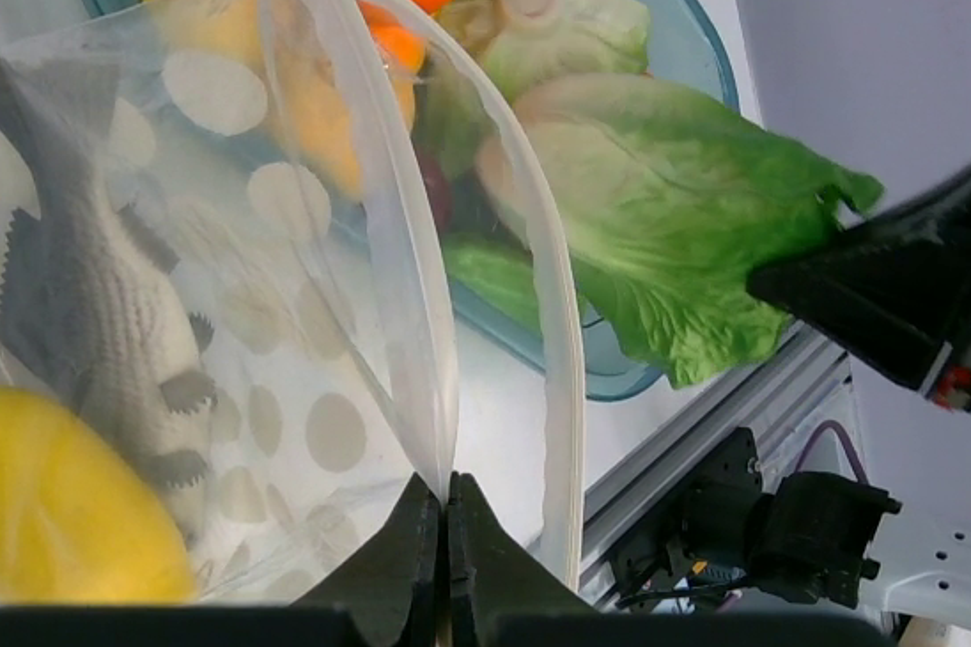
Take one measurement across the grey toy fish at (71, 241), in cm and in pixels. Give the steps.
Physical size ≈ 16.9 cm
Endpoints: (8, 62), (162, 499)
Size in pixels = sqrt((162 - 8)^2 + (499 - 62)^2) = 463 px
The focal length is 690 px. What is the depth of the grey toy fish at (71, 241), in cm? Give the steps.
Depth = focal length * physical size / size in pixels = 690 * 16.9 / 463 = 25.2 cm
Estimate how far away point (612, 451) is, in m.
0.514
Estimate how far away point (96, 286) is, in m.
0.248
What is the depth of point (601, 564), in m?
0.513
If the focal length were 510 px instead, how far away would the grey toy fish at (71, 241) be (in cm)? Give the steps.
Depth = focal length * physical size / size in pixels = 510 * 16.9 / 463 = 18.6 cm
